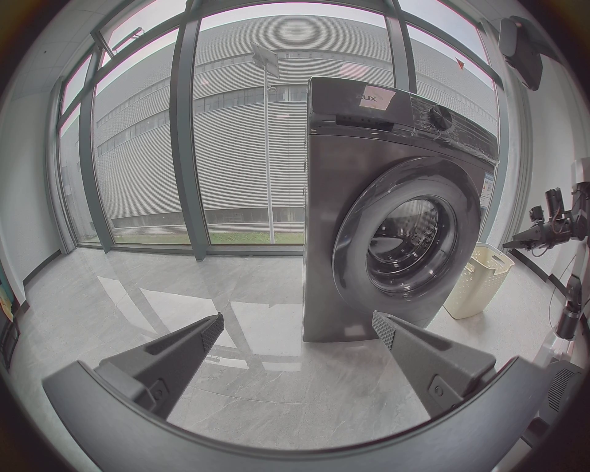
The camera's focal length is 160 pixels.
Q: Between the spot at pixel <241, 367> and the spot at pixel <293, 275>, which is further from where the shot was taken?
A: The spot at pixel <293, 275>
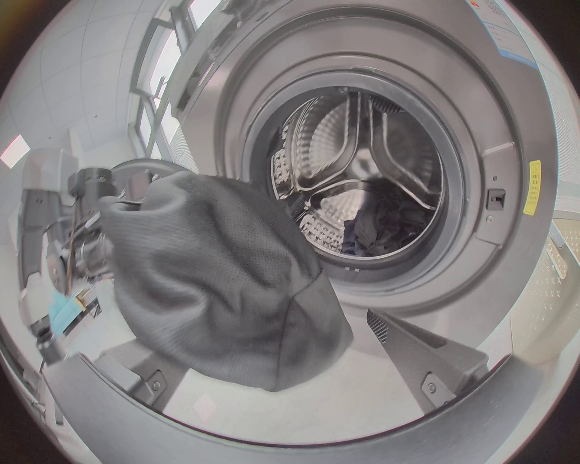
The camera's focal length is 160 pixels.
Q: Between the spot at pixel <329, 153> and the spot at pixel <360, 225>, which is further from where the shot was taken?
A: The spot at pixel <329, 153>
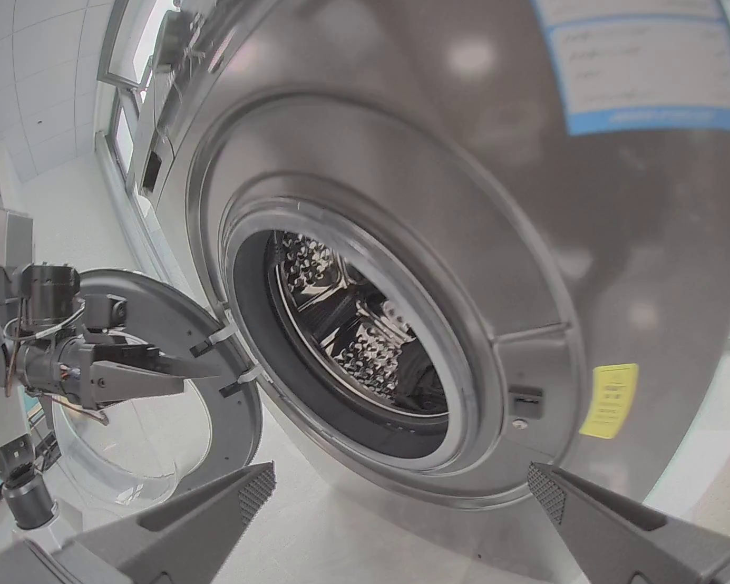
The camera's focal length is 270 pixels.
Q: Between the spot at pixel <325, 477> and the spot at pixel <204, 190>, which is further from where the shot was taken?
A: The spot at pixel <325, 477>
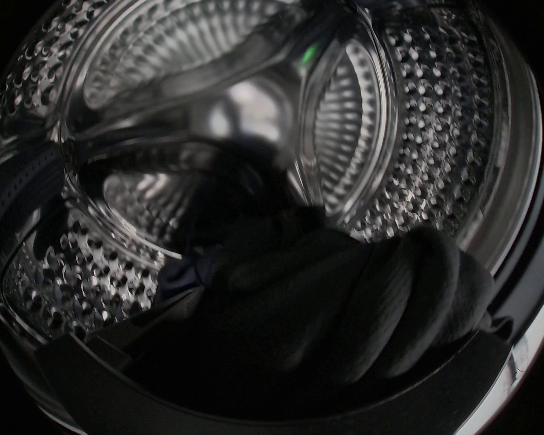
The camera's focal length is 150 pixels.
Q: Between the spot at pixel <223, 162> and the spot at pixel <167, 122>, which is further from where the shot was taken?
A: The spot at pixel <223, 162>
